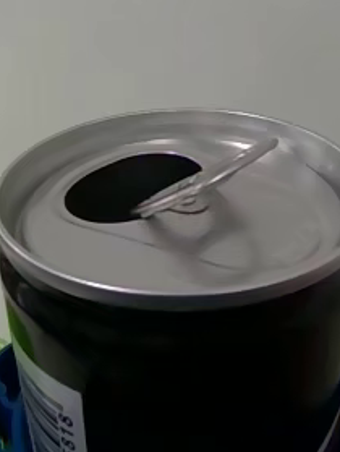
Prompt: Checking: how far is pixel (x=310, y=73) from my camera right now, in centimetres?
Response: ~25.0 centimetres

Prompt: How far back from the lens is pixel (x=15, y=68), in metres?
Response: ~0.342 metres

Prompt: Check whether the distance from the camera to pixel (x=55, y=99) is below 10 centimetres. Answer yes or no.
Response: No

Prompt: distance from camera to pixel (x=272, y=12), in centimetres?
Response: ~24.4 centimetres

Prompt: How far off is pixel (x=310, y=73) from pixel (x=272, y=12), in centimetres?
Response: ~2.9 centimetres

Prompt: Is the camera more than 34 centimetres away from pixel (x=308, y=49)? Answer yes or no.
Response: No

